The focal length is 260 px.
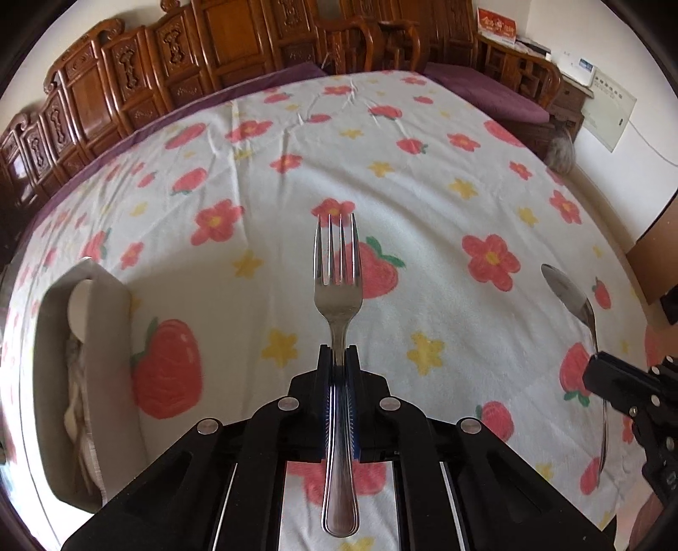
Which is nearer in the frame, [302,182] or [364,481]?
[364,481]

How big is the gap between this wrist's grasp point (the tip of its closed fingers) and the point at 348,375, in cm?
3.4

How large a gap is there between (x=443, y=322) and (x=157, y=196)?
1.108 ft

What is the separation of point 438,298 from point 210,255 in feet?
0.60

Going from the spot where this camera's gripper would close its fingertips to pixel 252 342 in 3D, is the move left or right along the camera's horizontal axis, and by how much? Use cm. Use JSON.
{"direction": "left", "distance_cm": 5.7}

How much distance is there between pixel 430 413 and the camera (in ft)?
0.45

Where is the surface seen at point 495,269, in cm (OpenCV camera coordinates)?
(12.5, -1.5, 18.0)

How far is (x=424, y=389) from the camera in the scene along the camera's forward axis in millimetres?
145

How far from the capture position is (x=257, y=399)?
0.483ft

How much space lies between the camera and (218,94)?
0.69m

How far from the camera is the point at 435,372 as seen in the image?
0.15 meters

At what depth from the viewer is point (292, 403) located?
0.258 ft

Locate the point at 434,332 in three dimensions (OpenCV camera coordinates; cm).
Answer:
(6.3, 2.9, 16.1)

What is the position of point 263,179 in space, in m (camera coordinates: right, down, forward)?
(-0.076, -0.110, 0.241)

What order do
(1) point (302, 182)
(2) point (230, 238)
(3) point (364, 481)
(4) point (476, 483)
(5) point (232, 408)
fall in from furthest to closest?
(1) point (302, 182)
(2) point (230, 238)
(5) point (232, 408)
(3) point (364, 481)
(4) point (476, 483)

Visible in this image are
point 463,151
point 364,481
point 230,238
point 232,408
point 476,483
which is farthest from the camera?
point 463,151

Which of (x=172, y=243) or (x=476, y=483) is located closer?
(x=476, y=483)

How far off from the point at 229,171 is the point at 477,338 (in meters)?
0.29

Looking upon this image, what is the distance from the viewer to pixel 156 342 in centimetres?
16.7

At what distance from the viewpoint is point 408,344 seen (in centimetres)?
15.9

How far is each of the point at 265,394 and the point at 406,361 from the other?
0.09m

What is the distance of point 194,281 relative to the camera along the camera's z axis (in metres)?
0.19

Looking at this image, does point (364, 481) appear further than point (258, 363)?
No

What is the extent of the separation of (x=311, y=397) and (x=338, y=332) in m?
0.05

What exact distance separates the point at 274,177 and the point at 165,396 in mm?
221

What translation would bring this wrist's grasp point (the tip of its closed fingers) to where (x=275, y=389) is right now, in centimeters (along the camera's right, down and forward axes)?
(-3.9, 2.8, 1.9)

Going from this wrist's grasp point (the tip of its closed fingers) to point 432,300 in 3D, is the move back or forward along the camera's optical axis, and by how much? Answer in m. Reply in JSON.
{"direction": "forward", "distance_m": 0.041}
